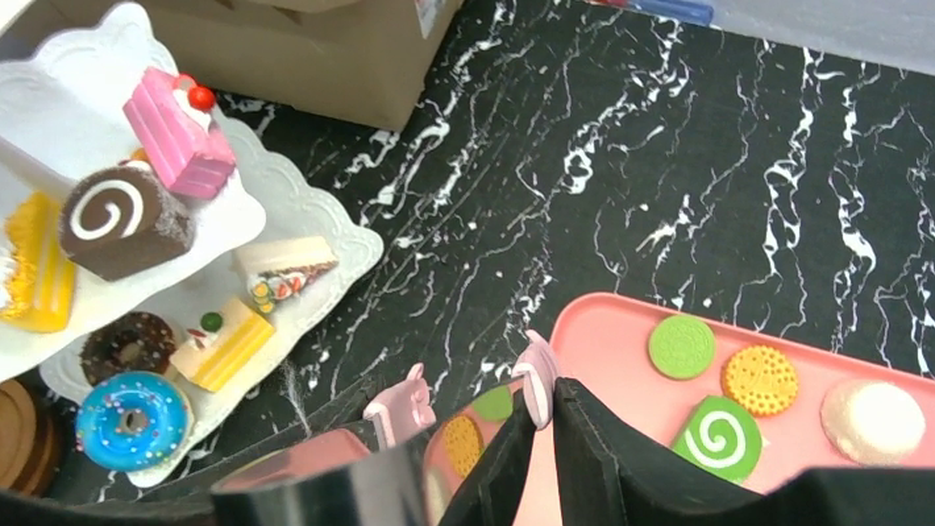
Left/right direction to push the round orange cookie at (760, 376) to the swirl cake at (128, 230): left.
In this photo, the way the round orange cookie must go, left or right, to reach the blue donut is left.
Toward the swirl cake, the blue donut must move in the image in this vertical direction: up.
